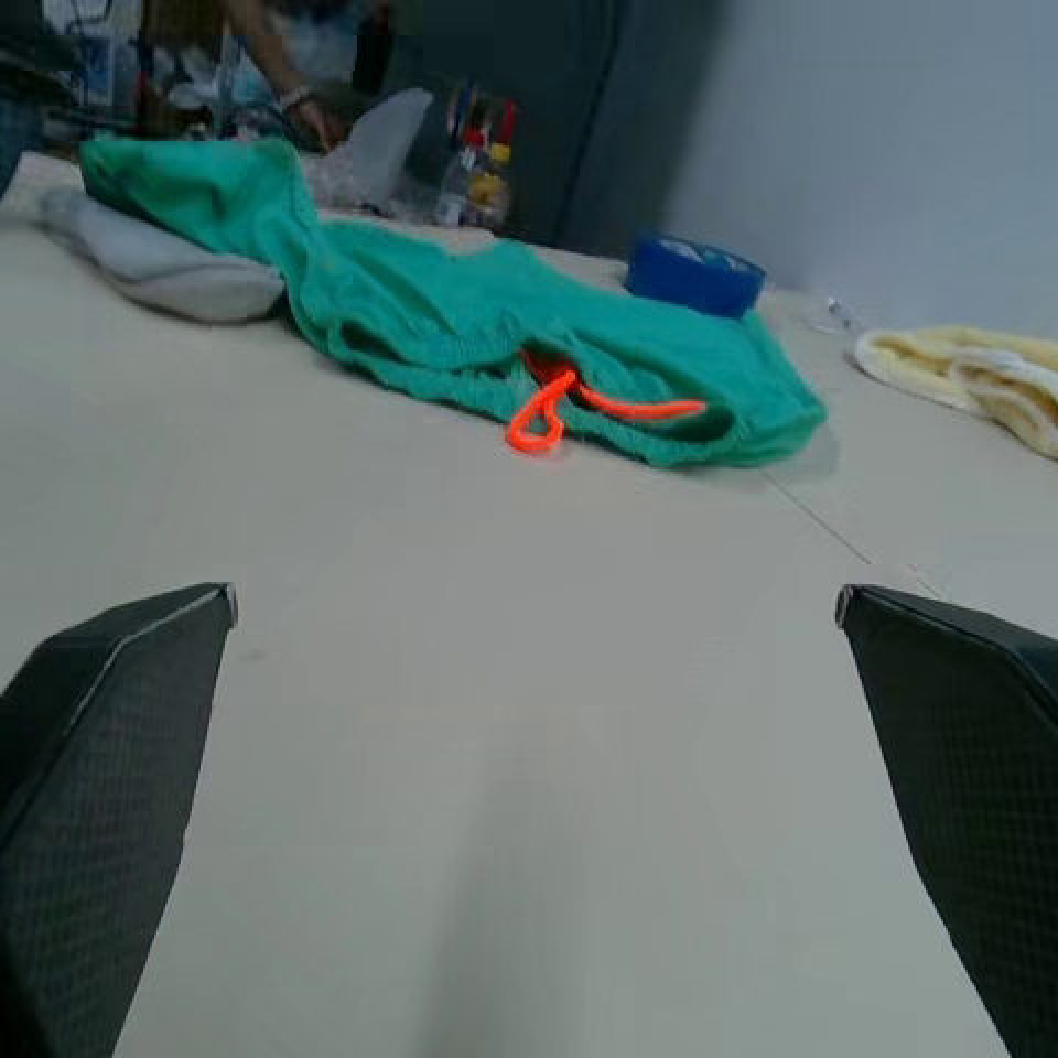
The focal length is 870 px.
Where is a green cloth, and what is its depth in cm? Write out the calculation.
Position in the image: (433, 320)
Edges: (84, 174), (807, 436)
Span in pixels = √((807 − 84)² + (436 − 174)²) = 769 px
Actual span ≈ 44.7 cm
Distance from the camera = focal length × actual span / span in pixels = 870 × 44.7 / 769 = 50.6 cm
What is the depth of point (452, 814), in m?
0.208
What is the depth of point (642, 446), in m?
0.439
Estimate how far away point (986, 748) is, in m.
0.074
